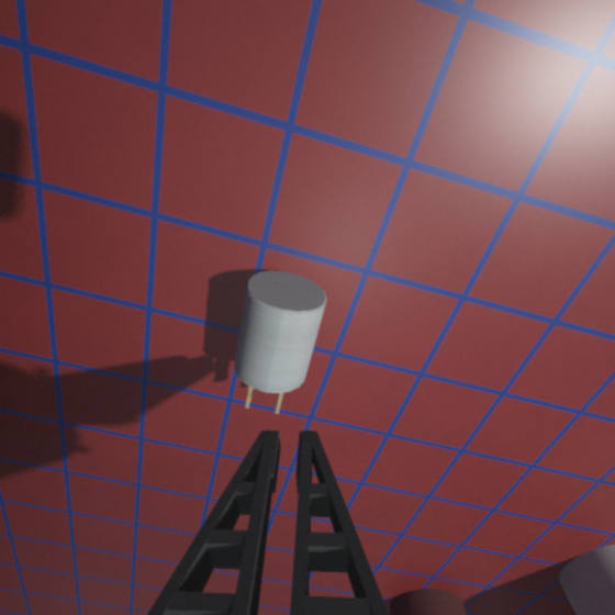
farther from camera (the charger at <278, 332> vs the point at <536, 526>): the point at <536, 526>
farther from camera (the point at <599, 158> vs the point at <101, 443>): the point at <101, 443>
farther from camera (the point at <310, 381> vs the point at <483, 13>): the point at <310, 381>
farther from camera (the point at <409, 567> vs the point at <264, 610>): the point at <264, 610>
true distance the charger at <278, 332> to the point at <101, 443>: 0.147 metres
